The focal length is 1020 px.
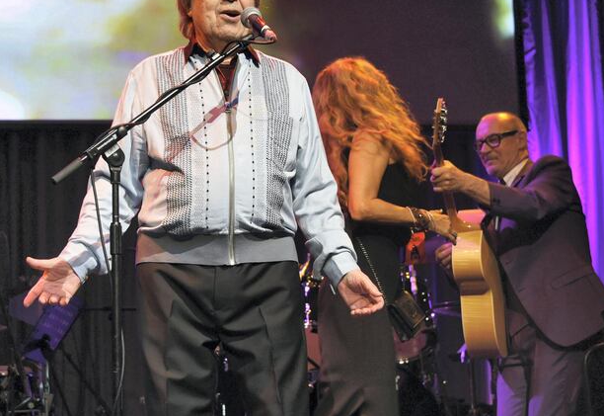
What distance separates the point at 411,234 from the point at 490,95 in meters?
2.79

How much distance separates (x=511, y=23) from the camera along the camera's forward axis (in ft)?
21.3

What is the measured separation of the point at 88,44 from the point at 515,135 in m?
2.63

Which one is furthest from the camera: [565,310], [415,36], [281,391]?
[415,36]

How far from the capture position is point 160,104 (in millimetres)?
2488

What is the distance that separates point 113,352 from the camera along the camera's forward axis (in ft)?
7.58

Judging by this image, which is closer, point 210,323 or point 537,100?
point 210,323

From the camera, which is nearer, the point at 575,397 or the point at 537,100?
the point at 575,397

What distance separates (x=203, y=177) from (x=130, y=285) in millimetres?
4294

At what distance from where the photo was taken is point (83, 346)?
21.9 feet

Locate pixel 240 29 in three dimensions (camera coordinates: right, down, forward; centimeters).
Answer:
(-16, -47, 268)

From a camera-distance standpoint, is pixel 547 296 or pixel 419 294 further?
pixel 419 294

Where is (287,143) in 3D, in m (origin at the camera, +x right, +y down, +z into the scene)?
(-0.04, -0.17, 2.67)

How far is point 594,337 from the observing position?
4.65 metres

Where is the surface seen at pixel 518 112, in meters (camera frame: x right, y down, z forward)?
(1.38, -0.61, 6.51)

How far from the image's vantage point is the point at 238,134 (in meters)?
2.60

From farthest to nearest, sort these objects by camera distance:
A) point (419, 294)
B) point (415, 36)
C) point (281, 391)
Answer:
point (415, 36), point (419, 294), point (281, 391)

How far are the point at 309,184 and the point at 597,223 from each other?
3.92 meters

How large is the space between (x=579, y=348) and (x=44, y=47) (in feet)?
11.6

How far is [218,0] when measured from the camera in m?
2.66

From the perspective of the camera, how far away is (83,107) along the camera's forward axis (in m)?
6.08

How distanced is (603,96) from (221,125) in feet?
14.1

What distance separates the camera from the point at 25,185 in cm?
663
